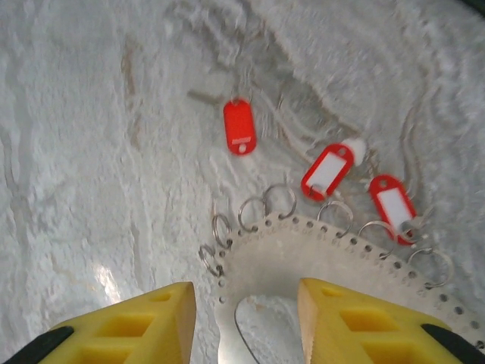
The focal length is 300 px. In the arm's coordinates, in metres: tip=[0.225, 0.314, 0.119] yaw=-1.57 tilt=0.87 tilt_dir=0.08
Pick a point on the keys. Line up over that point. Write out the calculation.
Keys: at (393, 205)
Going straight down, the gripper lands at: (261, 304)
Error right in the picture ≈ 0.090 m
Error up in the picture ≈ 0.058 m
Picture right, in the arm's axes = (cos(yaw), sin(yaw)) = (cos(-1.57), sin(-1.57)) = (0.001, -1.000)
Picture up, in the arm's axes = (-sin(yaw), cos(yaw)) = (1.000, 0.001)
Move = error right × picture right + error up × picture up = 0.090 × (0.001, -1.000) + 0.058 × (1.000, 0.001) = (0.058, -0.090) m
Goal = tip + move = (0.225, 0.314) + (0.058, -0.090) = (0.283, 0.224) m
Length of the move = √(0.058² + (-0.090)²) = 0.107 m
Lined up before the move (within 0.02 m)? 0.107 ≥ 0.02, so no
